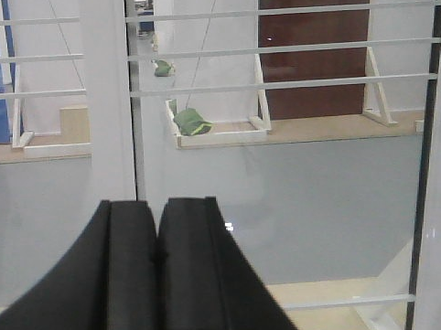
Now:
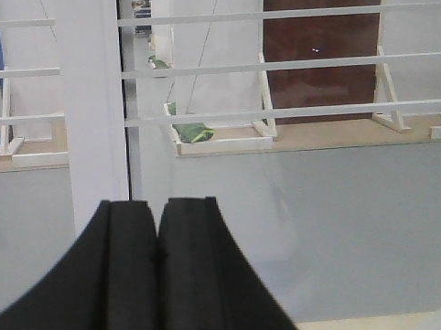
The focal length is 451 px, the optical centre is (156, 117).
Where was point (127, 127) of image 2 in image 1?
[133, 120]
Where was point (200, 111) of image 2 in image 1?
[199, 105]
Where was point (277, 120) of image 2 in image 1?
[272, 115]
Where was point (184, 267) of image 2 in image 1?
on the gripper
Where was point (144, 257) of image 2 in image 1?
on the gripper
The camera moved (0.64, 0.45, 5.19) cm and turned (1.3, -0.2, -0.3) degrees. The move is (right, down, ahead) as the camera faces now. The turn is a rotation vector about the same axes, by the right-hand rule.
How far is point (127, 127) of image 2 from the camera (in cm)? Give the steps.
In image 1: (133, 120)
Lens distortion: small
With the camera's turn undone = (133, 120) rotated by (-1.3, 0.2, 0.3) degrees = (135, 130)
Disparity in x = 135 - 127 = 8 px, too small to triangulate
Depth by eye: about 61.0 cm
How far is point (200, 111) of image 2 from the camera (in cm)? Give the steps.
In image 1: (199, 105)
Lens distortion: small
With the camera's turn undone = (199, 105) rotated by (-1.3, 0.2, 0.3) degrees = (201, 115)
Disparity in y = 115 - 111 = 4 px, too small to triangulate
Depth by eye: about 62.8 cm
